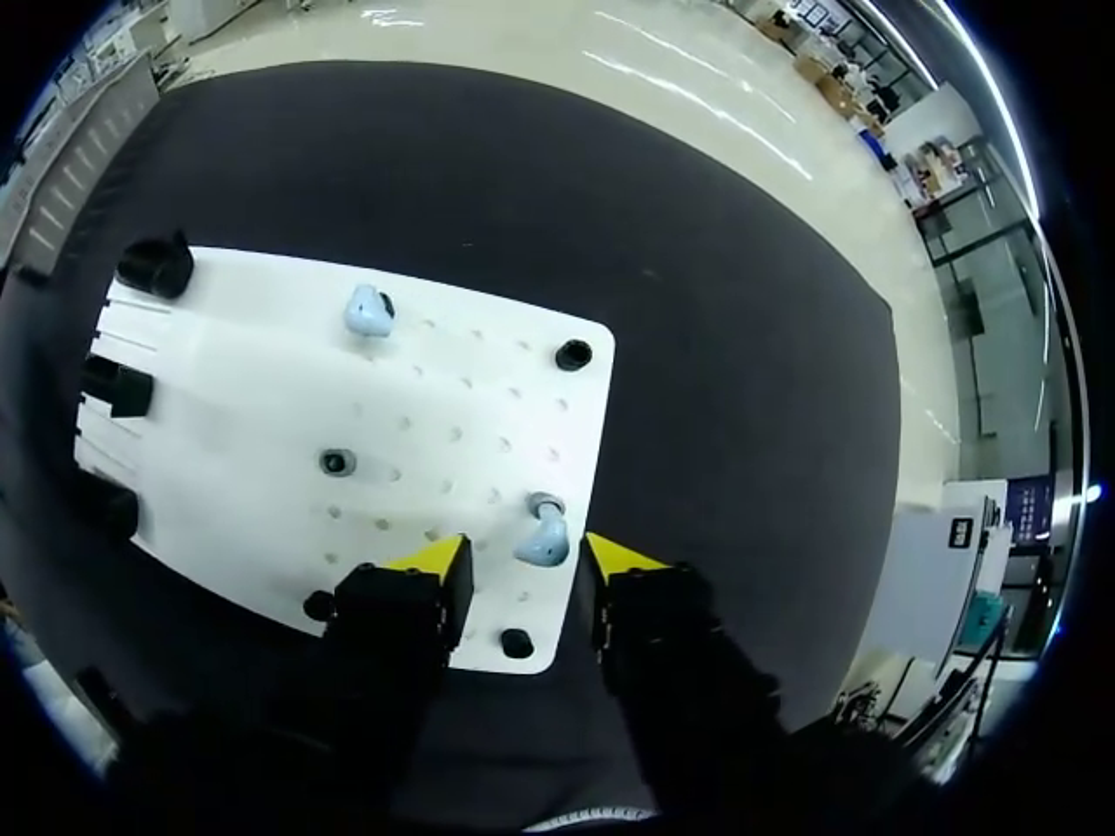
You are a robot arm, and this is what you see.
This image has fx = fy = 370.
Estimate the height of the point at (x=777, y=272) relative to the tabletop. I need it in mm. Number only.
0
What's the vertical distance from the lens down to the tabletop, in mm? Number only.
147
